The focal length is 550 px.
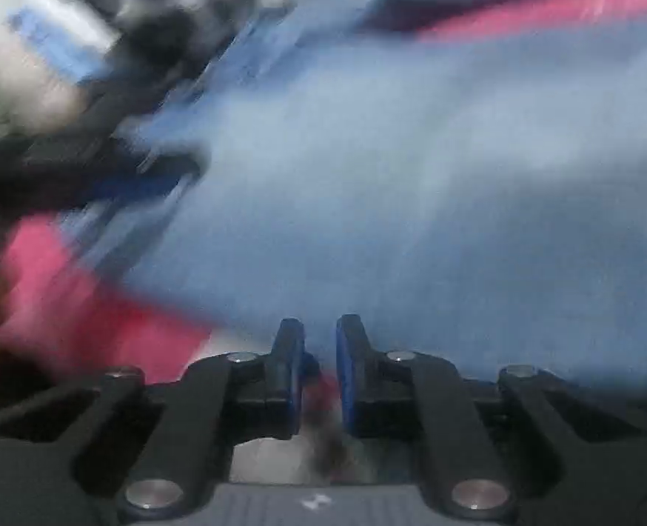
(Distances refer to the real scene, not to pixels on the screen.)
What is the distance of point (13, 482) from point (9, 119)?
0.89 meters

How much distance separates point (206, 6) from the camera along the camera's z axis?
593mm

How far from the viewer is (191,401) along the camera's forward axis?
3.29 inches

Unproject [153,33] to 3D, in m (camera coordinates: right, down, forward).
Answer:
(-0.192, -0.255, 0.568)

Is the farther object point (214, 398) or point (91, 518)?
point (214, 398)

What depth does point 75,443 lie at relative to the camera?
67mm

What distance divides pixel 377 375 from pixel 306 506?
48 millimetres

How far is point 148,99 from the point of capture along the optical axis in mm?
592

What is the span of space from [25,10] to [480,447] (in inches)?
33.28

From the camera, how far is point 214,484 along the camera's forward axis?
0.207ft

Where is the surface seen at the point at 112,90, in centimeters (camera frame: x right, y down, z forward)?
(-24.1, -19.4, 58.0)

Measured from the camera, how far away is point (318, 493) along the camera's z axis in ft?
0.20

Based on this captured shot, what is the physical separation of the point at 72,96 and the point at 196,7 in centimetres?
17.7

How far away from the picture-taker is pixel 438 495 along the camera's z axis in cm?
5.8

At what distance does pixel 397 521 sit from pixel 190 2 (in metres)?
0.65

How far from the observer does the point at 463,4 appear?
32.0 centimetres

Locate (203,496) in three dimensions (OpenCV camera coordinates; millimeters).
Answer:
(-14, 28, 60)

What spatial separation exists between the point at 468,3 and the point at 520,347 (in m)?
0.26

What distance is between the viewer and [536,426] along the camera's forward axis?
7.5 centimetres

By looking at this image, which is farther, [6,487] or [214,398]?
[214,398]
